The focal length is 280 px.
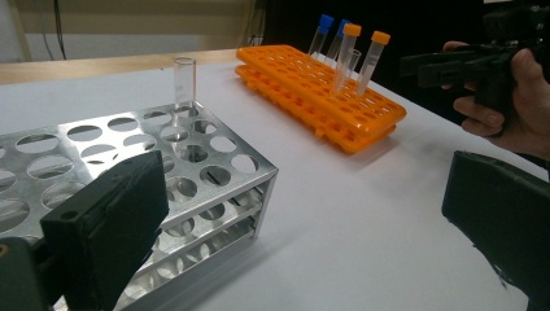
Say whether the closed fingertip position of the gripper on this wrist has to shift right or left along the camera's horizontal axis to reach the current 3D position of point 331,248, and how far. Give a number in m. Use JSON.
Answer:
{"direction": "right", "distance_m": 0.038}

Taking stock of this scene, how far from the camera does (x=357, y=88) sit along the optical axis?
39.3 cm

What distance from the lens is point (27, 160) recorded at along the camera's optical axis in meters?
0.14

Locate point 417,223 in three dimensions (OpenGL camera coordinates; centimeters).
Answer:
(14.5, -7.0, -28.7)

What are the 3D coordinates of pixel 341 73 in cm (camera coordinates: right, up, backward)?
(9.0, 11.1, -37.8)

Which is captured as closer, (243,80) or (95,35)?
(243,80)

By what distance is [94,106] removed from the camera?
315 millimetres

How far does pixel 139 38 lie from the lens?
1495 millimetres

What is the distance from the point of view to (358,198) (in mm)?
297

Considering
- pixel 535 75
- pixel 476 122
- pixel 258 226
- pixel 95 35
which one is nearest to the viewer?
pixel 258 226

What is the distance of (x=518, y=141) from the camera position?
33.4 centimetres

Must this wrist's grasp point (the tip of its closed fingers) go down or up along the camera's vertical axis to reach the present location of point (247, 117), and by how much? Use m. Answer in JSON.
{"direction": "up", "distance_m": 0.053}

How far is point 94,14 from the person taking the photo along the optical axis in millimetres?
1297

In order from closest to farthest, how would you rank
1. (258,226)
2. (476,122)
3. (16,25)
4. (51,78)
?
1. (258,226)
2. (476,122)
3. (51,78)
4. (16,25)

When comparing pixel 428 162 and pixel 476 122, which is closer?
pixel 476 122

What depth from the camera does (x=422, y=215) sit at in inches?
11.75

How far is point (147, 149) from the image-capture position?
0.568ft

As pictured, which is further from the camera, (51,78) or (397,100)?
(397,100)

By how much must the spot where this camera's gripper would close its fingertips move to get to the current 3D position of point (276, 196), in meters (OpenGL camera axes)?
(-0.008, -0.037, -0.161)

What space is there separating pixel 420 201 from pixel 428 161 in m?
0.10

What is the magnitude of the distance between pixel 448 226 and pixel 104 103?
0.41 meters

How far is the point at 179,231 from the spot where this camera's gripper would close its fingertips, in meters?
0.09

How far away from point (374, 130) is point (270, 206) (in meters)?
0.16

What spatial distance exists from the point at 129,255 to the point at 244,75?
0.39 meters

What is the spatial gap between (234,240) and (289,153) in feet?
0.50

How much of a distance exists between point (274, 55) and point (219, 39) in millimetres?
1515

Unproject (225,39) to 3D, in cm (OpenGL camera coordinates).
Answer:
(-32.4, 75.6, -182.6)
